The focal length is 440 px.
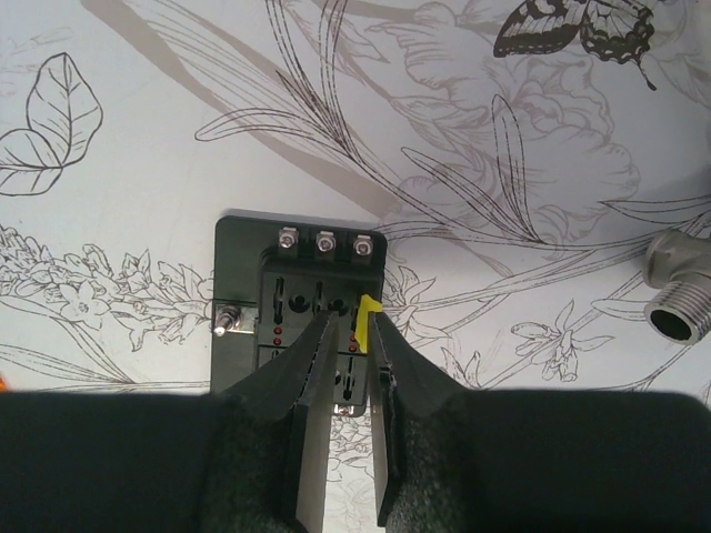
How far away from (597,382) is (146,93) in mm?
232

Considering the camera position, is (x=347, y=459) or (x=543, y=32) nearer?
(x=543, y=32)

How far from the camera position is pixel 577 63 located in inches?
6.66

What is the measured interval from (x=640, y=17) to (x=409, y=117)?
0.10 metres

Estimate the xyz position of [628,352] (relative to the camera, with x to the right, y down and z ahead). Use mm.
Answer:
(124, 39, 199)

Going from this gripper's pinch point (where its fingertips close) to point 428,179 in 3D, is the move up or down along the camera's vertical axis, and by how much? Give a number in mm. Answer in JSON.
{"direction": "up", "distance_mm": 55}

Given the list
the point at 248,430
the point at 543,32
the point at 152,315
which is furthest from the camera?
the point at 152,315

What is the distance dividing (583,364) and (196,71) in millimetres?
209

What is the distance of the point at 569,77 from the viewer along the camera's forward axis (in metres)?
0.17

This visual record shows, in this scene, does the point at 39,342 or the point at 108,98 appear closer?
the point at 108,98

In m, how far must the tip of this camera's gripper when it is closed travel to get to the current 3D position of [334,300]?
0.02

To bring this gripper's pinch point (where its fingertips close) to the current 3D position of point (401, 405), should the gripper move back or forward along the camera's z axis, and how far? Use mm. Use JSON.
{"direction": "back", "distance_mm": 77}

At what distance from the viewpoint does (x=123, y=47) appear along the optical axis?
165mm

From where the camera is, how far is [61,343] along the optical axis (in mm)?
194

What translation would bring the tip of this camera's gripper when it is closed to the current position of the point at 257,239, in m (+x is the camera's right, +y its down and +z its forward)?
(-0.036, -0.030, 0.031)

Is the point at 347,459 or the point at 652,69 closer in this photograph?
the point at 652,69

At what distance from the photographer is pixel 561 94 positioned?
172 mm

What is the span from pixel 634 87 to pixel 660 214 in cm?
5.4

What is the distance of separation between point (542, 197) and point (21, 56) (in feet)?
0.70

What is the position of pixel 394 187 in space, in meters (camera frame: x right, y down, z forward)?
(0.015, -0.034, 0.180)

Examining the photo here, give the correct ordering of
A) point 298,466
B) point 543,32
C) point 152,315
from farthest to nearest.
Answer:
point 152,315 → point 543,32 → point 298,466

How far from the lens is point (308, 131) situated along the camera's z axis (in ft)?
0.57

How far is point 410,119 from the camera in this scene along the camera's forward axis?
173 millimetres

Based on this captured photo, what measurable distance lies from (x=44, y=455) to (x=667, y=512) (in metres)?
0.04

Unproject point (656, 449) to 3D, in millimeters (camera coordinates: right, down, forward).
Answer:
(22, 13, 32)

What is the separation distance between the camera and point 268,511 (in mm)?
61

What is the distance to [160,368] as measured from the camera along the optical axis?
19.7 cm
